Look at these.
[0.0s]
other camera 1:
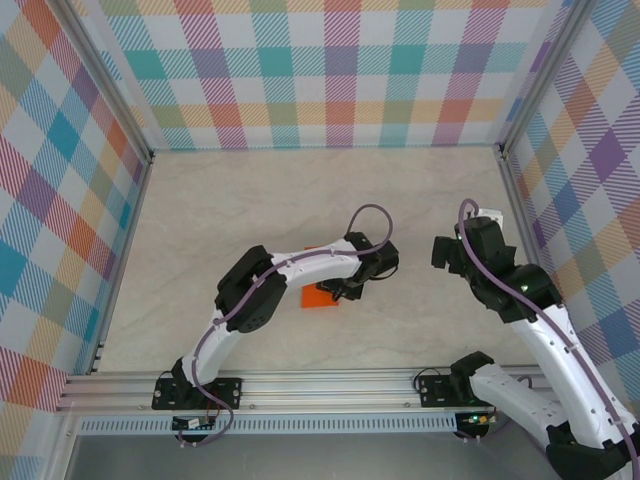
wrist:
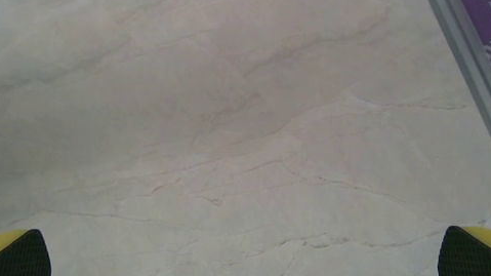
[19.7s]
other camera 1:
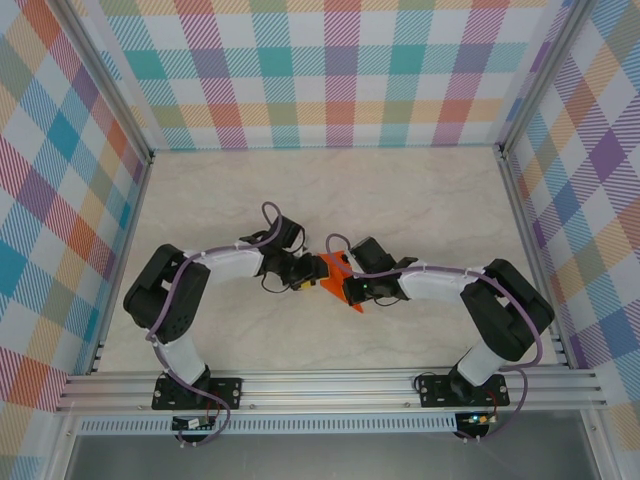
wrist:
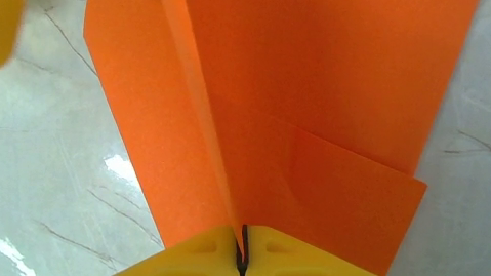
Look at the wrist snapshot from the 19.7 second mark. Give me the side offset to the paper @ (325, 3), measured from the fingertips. Approximately 1.9 centimeters right.
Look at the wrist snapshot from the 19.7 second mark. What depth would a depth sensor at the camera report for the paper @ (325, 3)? 9.2 centimeters from the camera.
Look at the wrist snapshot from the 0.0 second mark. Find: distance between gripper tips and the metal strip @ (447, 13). About 43.6 centimeters straight-line.
